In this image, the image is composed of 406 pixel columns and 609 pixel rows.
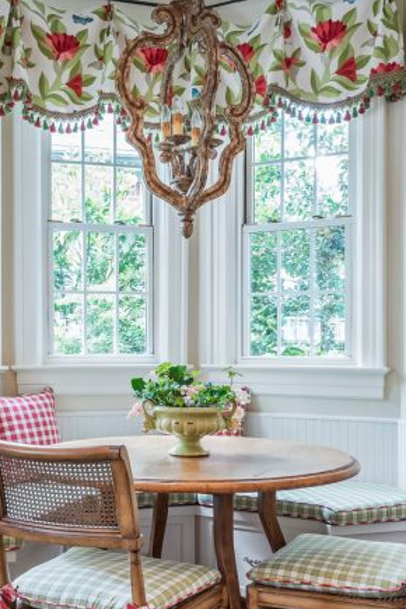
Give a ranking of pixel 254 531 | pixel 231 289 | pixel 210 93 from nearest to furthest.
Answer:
pixel 210 93
pixel 254 531
pixel 231 289

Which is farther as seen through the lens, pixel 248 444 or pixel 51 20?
pixel 51 20

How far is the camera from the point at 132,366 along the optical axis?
3.96m

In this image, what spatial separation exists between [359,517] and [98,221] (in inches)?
72.1

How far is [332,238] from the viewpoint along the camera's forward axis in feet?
12.9

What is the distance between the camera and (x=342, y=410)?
378cm

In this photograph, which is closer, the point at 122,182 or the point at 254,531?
the point at 254,531

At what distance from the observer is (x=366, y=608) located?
2403 mm

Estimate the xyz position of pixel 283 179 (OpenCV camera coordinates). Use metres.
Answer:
(0.38, -0.58, 4.05)

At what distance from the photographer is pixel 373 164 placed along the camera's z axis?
3.79 meters

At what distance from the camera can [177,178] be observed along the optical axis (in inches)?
110

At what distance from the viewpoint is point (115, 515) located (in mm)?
2065

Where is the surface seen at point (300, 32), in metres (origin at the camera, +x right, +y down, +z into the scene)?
(0.43, -1.19, 3.81)

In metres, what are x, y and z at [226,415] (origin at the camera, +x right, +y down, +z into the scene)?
(0.08, 0.37, 2.79)

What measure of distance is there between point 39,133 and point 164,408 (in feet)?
5.62

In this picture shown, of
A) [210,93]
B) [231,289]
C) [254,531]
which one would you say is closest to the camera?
[210,93]

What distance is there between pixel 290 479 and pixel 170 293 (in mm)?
1833

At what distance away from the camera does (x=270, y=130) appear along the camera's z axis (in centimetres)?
409

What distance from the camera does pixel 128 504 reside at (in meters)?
2.04

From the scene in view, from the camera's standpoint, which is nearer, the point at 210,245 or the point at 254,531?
the point at 254,531

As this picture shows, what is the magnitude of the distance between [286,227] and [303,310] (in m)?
0.40

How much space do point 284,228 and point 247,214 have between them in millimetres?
208

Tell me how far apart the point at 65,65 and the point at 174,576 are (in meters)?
2.37
